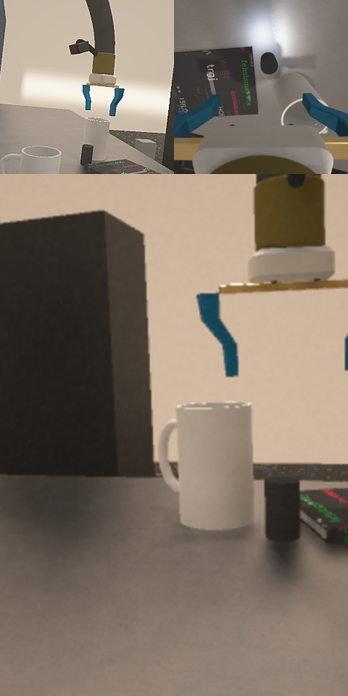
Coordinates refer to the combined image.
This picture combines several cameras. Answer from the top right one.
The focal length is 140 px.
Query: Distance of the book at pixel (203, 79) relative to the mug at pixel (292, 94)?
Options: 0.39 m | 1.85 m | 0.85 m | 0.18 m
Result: 0.18 m
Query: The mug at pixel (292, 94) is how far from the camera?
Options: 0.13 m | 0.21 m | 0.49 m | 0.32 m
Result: 0.21 m
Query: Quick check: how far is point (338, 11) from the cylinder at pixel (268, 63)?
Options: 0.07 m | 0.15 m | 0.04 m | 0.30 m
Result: 0.15 m
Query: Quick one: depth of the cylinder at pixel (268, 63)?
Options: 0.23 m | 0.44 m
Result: 0.23 m
